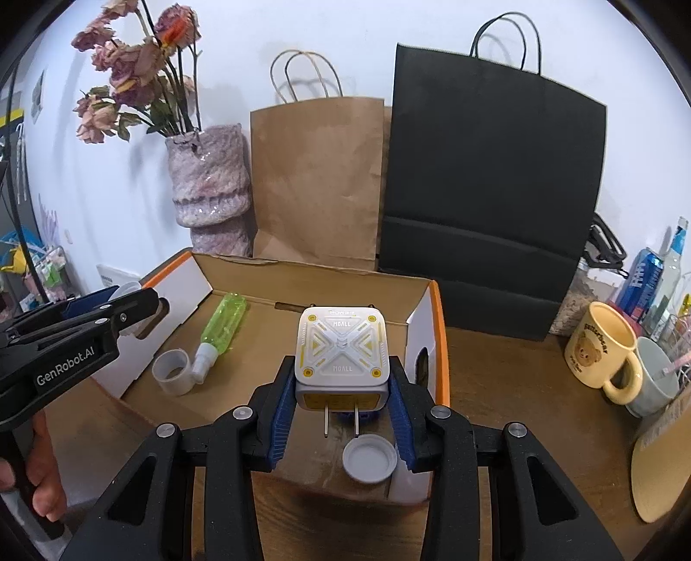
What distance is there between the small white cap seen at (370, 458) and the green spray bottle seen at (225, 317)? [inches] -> distance from the small white cap seen at (370, 458) to the green spray bottle seen at (225, 317) is roughly 8.4 inches
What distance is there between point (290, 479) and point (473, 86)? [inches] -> distance from point (290, 479) to point (473, 86) is roughly 15.0 inches
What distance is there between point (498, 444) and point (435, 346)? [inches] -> distance from point (498, 444) to point (435, 346) is roughly 5.7 inches
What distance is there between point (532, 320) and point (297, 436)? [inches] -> distance from point (532, 320) to point (297, 436) is roughly 11.9 inches
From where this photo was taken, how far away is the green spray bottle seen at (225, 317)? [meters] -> From the viewpoint of this photo, the green spray bottle seen at (225, 317) is 0.281 meters away.
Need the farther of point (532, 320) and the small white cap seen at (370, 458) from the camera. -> When point (532, 320) and the small white cap seen at (370, 458) are compared by camera distance, the farther is point (532, 320).
